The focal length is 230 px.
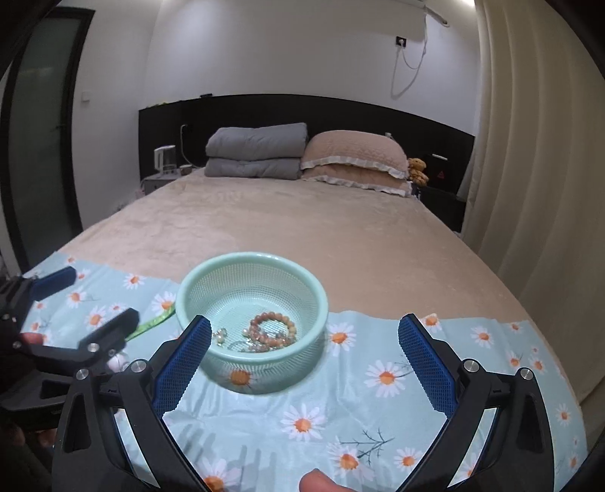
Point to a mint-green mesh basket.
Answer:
[196, 281]

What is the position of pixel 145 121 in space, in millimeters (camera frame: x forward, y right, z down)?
(1599, -1508, -1252)

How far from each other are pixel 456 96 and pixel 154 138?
270.8 centimetres

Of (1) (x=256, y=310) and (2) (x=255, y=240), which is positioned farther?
(2) (x=255, y=240)

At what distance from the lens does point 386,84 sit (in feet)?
4.472

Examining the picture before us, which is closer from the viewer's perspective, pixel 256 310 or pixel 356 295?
pixel 256 310

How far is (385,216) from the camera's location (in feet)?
2.924

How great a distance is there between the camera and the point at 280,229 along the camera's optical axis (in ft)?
2.234

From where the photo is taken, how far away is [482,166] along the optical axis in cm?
111.2

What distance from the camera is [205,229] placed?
0.637 meters

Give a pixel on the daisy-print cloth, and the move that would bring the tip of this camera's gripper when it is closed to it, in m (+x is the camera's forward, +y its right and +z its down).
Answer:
[264, 424], offset (0.088, -0.045, 0.168)

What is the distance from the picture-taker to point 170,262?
0.471 metres

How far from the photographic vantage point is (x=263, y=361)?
0.225m

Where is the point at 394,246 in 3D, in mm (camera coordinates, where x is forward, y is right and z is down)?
(652, 275, -16)

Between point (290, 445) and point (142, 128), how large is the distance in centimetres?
253.4

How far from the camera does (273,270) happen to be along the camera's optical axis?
15.54 inches

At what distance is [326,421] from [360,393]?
60 millimetres

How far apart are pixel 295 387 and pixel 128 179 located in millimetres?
2371
